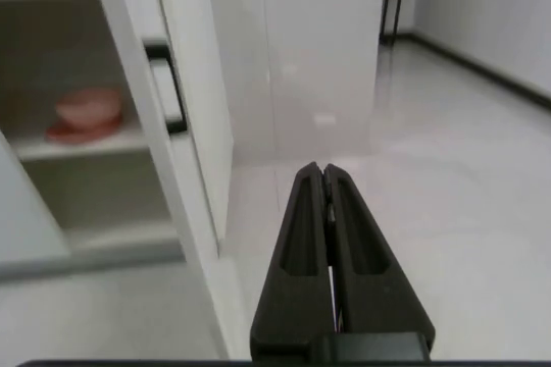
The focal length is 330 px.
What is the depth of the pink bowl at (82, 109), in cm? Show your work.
Real size ≈ 13.6 cm
Opposite edges: (59, 115), (120, 100)
Size in pixels = √((120 - 59)² + (115 - 100)²) = 63 px
Distance from the camera = focal length · real size / size in pixels = 330 · 13.6 / 63 = 71.2 cm
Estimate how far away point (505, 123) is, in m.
1.59
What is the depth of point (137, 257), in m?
0.99
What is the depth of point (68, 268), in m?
0.97
